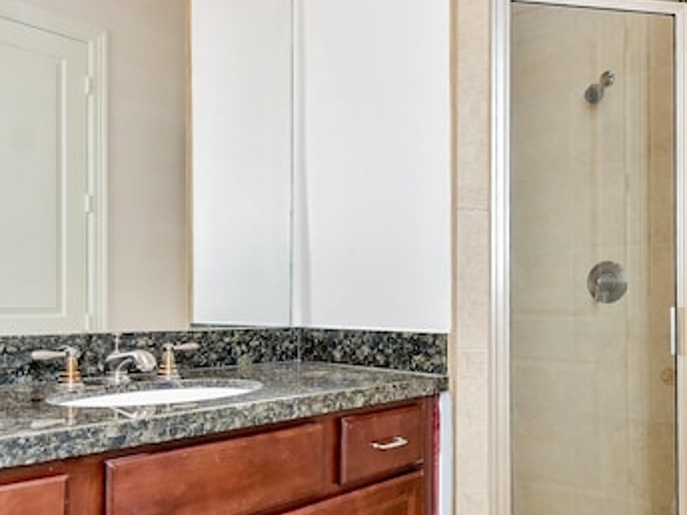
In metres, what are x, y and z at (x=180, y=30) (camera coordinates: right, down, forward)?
(-0.43, -0.61, 1.86)

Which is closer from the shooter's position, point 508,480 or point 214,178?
point 508,480

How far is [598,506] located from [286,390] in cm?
106

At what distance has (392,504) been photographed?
1404mm

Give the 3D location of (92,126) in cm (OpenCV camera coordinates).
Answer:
(-59, -31, 168)

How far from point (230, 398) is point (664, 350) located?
1.19 meters

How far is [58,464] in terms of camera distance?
0.97 meters

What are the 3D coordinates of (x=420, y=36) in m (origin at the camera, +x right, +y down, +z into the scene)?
(0.21, -0.57, 1.68)

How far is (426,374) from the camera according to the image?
5.11ft

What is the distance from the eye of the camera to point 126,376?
61.5 inches

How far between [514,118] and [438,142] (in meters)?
0.24

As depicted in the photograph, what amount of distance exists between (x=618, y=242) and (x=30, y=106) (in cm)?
153

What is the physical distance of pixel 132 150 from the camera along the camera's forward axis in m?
1.76

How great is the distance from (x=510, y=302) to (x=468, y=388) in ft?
0.96

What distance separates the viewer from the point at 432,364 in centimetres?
156

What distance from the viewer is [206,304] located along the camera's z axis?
184 cm

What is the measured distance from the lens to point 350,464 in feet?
4.34

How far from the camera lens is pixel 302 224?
200cm

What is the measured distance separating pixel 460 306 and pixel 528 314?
0.30 meters

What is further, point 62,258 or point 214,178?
point 214,178
